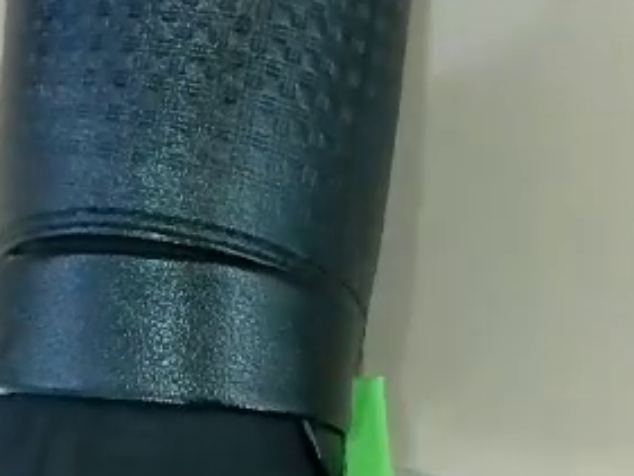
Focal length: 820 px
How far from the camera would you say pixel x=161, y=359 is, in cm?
Approx. 10.9 cm.
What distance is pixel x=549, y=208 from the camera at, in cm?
Approx. 18.4 cm.
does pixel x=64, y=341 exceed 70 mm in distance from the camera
Yep.
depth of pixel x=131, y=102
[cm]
Approx. 12.3 cm.
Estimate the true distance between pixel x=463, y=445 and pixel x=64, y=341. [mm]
Approx. 135 mm.
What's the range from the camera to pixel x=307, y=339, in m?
Approx. 0.121 m.
